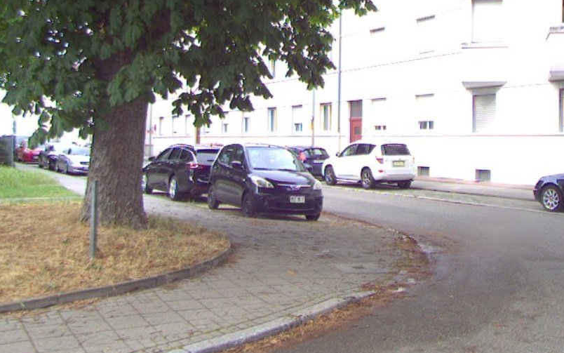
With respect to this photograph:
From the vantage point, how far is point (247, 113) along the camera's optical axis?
4266 cm

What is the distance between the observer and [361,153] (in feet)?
80.3

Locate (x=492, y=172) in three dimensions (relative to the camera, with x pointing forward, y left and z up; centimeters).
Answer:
(2401, -743, 12)

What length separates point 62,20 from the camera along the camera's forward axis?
26.7ft

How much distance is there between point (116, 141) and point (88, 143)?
377 millimetres

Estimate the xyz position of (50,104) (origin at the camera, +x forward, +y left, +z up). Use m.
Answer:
(7.73, 2.54, 0.77)

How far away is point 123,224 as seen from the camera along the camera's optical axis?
8.49 metres

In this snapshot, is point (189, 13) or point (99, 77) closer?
point (189, 13)

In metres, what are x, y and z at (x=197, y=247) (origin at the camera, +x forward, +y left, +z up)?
(7.86, 0.94, -0.75)

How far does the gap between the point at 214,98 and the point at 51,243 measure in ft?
9.85

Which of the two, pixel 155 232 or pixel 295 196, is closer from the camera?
pixel 155 232

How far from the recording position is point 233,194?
1589 cm

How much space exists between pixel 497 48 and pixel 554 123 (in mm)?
3506

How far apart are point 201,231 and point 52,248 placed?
207cm

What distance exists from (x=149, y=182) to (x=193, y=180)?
3.70 metres

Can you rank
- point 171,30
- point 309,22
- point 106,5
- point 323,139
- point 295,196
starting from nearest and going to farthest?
1. point 171,30
2. point 106,5
3. point 309,22
4. point 295,196
5. point 323,139

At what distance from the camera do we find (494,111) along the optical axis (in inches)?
937

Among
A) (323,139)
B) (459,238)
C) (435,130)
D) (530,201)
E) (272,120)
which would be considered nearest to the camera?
(459,238)

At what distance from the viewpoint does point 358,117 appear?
3140cm

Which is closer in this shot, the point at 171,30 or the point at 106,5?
the point at 171,30

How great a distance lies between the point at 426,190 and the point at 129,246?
14.6 m

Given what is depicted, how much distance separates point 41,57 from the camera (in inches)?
328

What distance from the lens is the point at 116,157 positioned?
8750 millimetres
